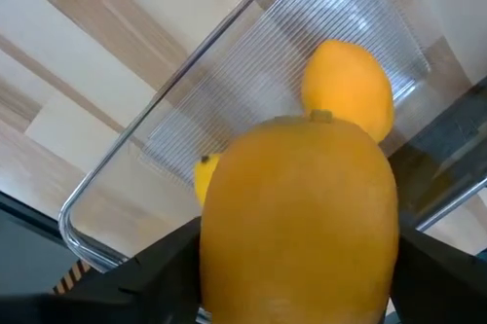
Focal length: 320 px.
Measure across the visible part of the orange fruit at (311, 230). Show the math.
Physical span ~ 5.2 cm
Edge pixels: (201, 231), (397, 230)
Span in pixels = sqrt((397 - 201)**2 + (231 - 230)**2) = 196 px
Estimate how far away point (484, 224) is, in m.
0.346
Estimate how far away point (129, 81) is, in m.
0.217
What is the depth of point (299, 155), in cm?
7.7
